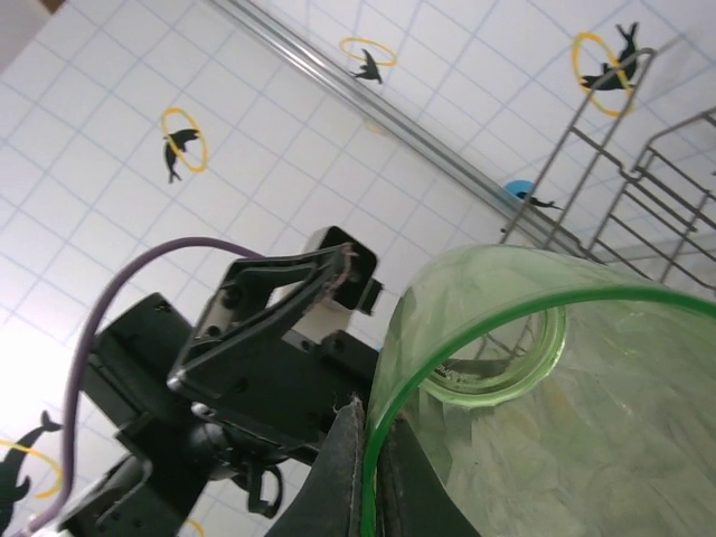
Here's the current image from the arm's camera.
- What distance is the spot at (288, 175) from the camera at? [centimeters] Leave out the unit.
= 73.8
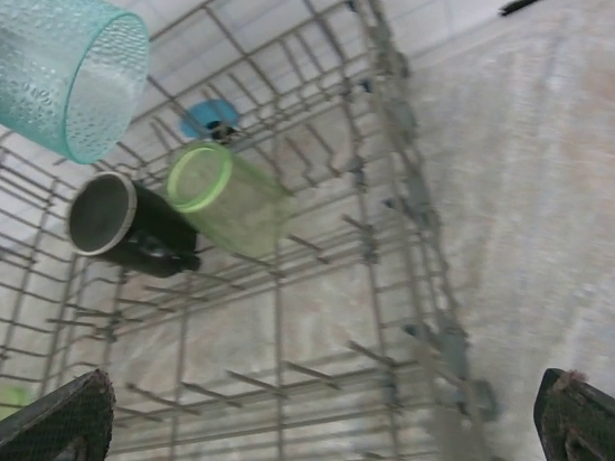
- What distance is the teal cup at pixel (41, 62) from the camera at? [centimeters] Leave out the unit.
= 17.8
